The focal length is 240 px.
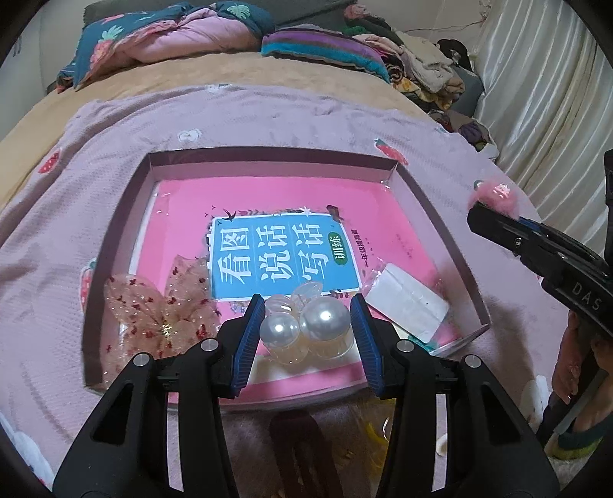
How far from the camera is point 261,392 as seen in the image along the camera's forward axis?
5.06 inches

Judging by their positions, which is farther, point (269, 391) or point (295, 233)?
point (295, 233)

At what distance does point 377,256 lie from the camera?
21.7 centimetres

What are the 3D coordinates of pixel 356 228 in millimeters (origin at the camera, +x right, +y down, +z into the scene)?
(51, -16, 234)

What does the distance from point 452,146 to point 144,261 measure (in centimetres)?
64.8

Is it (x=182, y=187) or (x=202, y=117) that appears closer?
(x=182, y=187)

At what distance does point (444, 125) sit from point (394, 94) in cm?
78.0

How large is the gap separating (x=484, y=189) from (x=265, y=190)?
0.20 meters

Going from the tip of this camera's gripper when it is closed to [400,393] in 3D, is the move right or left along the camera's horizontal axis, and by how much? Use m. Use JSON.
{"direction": "right", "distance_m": 0.031}

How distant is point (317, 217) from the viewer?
0.23m

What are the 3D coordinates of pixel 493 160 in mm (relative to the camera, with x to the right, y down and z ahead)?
(1212, -539, 1096)

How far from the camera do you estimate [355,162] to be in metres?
0.27

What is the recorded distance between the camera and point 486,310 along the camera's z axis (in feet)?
0.52

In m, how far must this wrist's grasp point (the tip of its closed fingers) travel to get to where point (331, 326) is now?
0.03

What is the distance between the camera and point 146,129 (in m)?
0.26

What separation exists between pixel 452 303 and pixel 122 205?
0.32 meters

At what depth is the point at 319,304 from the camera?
4.30 inches

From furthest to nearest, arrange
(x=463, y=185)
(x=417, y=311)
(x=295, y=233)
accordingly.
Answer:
(x=463, y=185) → (x=295, y=233) → (x=417, y=311)

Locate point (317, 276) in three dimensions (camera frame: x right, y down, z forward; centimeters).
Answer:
(1.0, 2.6, 19.1)

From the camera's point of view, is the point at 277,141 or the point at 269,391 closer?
the point at 269,391

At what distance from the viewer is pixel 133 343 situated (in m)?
0.10

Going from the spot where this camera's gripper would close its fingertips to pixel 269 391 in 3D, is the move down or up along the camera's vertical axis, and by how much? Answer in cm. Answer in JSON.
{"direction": "down", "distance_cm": 6.0}

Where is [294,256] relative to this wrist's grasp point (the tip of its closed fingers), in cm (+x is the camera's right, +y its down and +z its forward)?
(-1.0, -2.4, 6.6)

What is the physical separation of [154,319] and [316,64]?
105.6 centimetres

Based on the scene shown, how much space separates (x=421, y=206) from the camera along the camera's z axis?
247 mm

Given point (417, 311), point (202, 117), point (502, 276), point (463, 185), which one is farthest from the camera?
point (463, 185)

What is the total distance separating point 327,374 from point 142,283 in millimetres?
143
